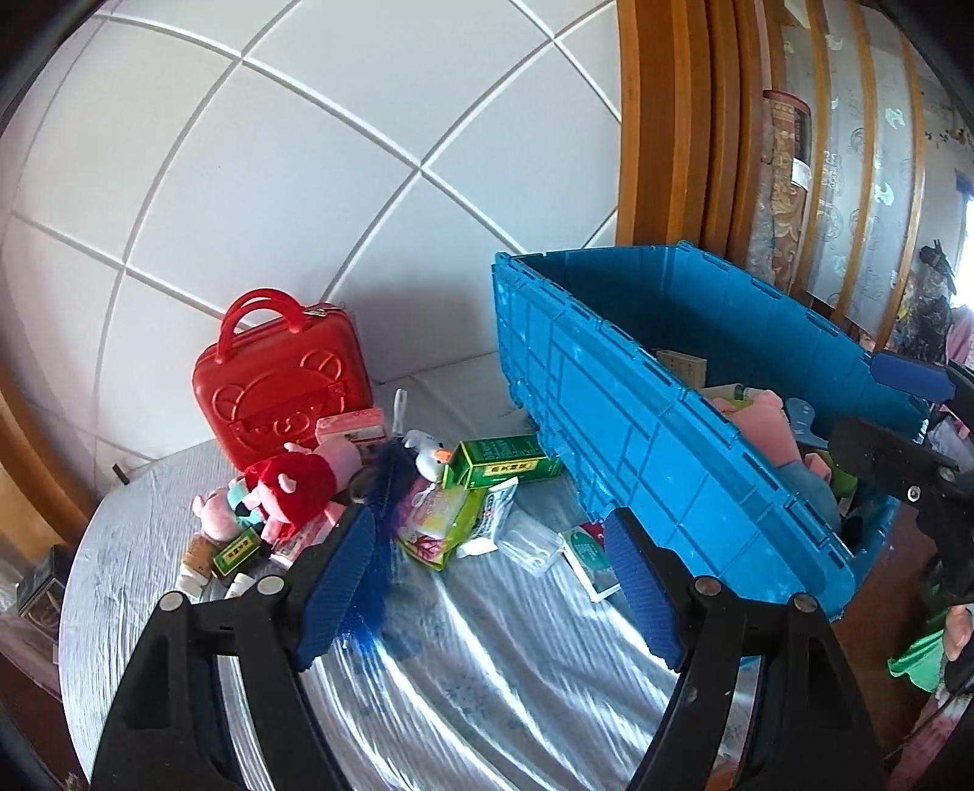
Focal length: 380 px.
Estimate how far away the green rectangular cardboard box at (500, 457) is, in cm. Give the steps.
Physical size: about 6.3 cm
Edge pixels: (498, 437), (503, 481)
Size in the image = sqrt((503 - 498)^2 + (481 - 437)^2) = 44 px
Depth = focal length * physical size / size in the image = 380 * 6.3 / 44 = 54.4 cm
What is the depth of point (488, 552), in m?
0.481
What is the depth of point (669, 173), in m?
0.635
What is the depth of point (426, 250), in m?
0.668
